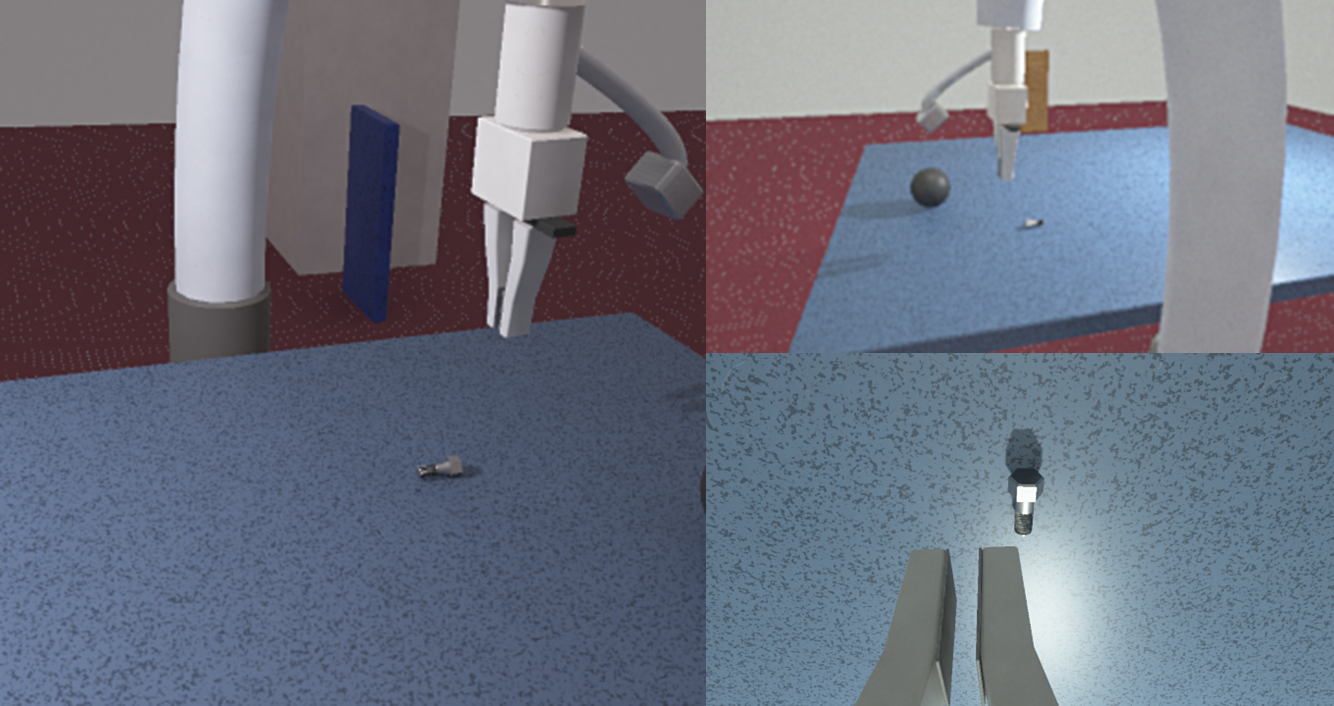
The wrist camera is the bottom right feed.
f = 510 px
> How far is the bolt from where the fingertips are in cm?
9.0
